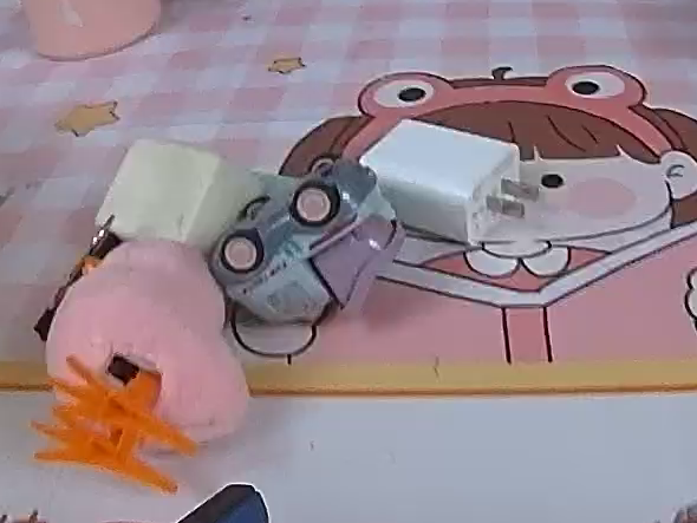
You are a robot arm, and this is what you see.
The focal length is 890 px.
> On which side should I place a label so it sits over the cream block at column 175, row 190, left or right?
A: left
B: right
A: left
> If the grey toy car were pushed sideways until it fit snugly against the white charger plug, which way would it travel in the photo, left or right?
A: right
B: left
A: right
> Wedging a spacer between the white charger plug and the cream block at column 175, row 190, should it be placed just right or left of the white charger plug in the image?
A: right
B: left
B: left
